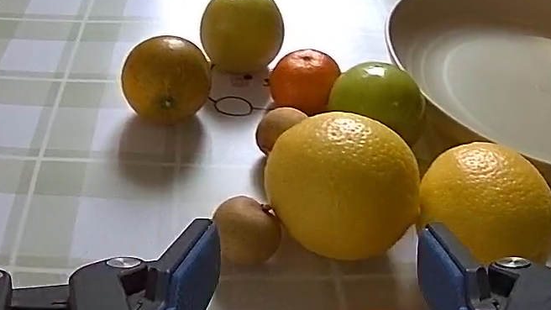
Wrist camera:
(1) What would you say the width of the yellow fruit at [339, 176] is?
Solution: 5.7cm
(2) How far is the cream plate at [527, 70] to the green fruit at [372, 89]?
Solution: 14.3cm
(3) Which sits further from the lens, the yellow fruit at [339, 176] or the cream plate?
Solution: The cream plate
